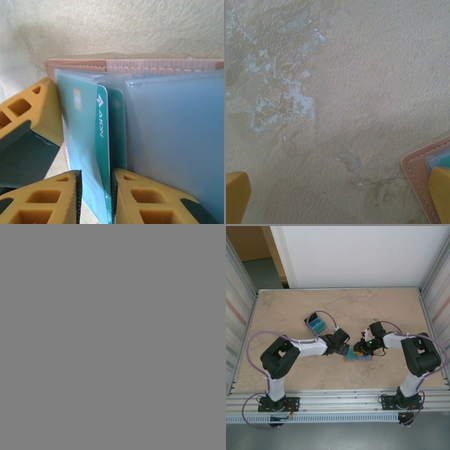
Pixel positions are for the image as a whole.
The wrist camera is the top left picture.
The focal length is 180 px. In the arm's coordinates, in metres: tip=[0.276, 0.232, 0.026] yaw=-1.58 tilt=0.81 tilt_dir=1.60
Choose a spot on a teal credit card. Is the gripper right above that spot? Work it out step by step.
Teal credit card: at (87, 131)
Spot straight below the gripper: (99, 174)
Error right in the picture ≈ -0.013 m
Error up in the picture ≈ 0.020 m
Picture right, in the arm's axes = (cos(yaw), sin(yaw)) = (cos(-1.58), sin(-1.58)) = (-0.009, -1.000)
Picture up, in the arm's axes = (-sin(yaw), cos(yaw)) = (1.000, -0.009)
Move = error right × picture right + error up × picture up = -0.013 × (-0.009, -1.000) + 0.020 × (1.000, -0.009) = (0.020, 0.013) m
Goal = tip + move = (0.276, 0.232) + (0.020, 0.013) = (0.296, 0.245) m
Length of the move = √(0.020² + 0.013²) = 0.024 m
Lined up (within 0.02 m)? 0.024 ≥ 0.02, so no
